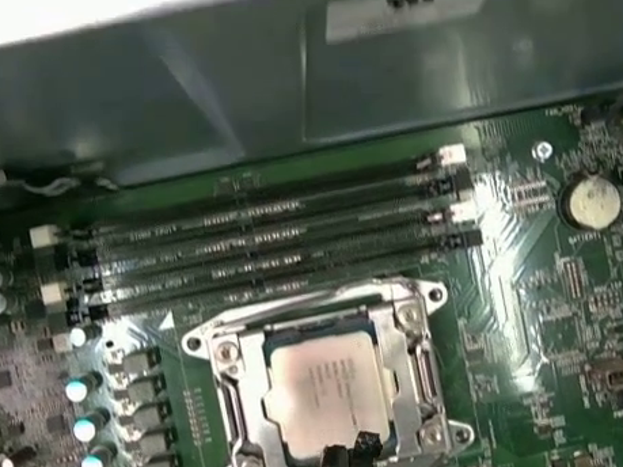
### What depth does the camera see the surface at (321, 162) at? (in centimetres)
20.9 centimetres

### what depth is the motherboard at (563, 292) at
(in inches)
8.3 inches

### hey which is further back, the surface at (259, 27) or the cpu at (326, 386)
The cpu at (326, 386)

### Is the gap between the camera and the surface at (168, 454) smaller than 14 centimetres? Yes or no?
No

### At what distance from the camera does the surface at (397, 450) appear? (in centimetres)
20.0 centimetres

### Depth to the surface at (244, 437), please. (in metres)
0.201 metres

